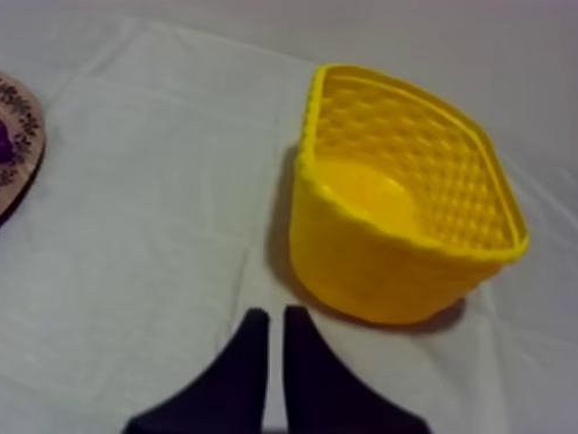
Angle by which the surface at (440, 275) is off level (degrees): 85 degrees
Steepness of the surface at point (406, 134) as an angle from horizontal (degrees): 82 degrees
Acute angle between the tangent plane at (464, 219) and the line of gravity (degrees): 11 degrees
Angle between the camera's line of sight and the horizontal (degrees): 43 degrees
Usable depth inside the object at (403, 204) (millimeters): 102 mm
